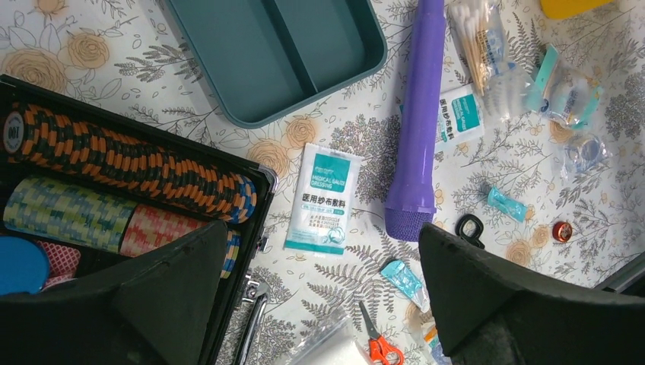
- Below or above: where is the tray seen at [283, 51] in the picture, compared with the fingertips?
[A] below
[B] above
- B
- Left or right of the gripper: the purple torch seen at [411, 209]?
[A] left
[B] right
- B
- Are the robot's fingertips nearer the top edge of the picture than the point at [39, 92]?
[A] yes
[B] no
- B
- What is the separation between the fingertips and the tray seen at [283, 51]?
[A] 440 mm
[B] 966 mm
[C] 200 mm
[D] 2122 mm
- C
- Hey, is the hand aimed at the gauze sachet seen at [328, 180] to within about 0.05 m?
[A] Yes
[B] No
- B
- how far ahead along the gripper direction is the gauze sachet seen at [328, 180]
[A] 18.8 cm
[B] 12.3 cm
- B
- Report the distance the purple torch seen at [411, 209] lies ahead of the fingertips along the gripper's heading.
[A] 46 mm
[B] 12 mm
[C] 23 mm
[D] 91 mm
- D
